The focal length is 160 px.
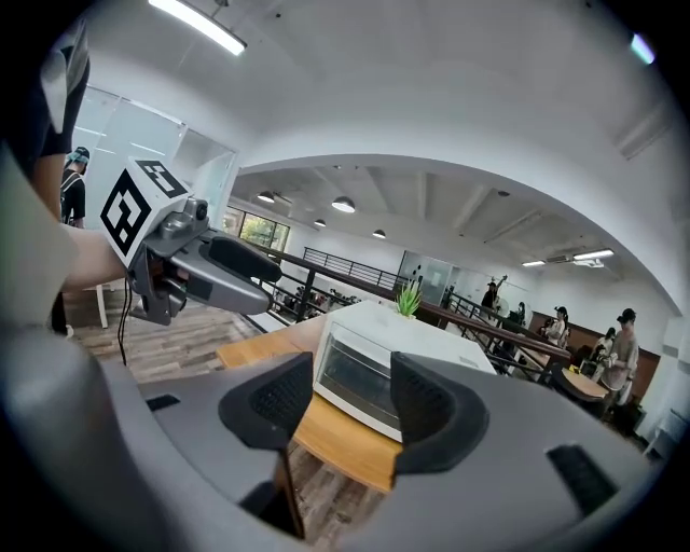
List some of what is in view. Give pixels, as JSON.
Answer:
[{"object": "oven", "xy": [371, 366]}]

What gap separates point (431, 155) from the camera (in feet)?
3.47

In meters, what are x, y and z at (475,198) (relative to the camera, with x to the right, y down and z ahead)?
(2.826, -1.704, 2.928)

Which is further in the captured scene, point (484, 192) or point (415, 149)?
point (484, 192)

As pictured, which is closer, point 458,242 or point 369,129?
point 369,129

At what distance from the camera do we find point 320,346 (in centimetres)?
39.4

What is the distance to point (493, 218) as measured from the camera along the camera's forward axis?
318.3cm

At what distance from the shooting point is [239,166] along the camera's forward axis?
209.6cm

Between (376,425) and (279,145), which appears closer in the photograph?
(376,425)

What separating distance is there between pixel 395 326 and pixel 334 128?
203.1cm

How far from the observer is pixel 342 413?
1.213ft

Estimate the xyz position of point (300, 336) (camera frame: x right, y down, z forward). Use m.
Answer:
(-0.222, 0.279, 0.690)

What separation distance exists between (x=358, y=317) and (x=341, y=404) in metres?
0.25

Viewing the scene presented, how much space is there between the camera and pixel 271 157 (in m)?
1.82

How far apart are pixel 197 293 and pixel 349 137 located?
73.32 inches

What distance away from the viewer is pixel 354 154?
1.32 metres

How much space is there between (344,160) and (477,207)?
3.56 metres

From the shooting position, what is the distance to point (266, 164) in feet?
6.19
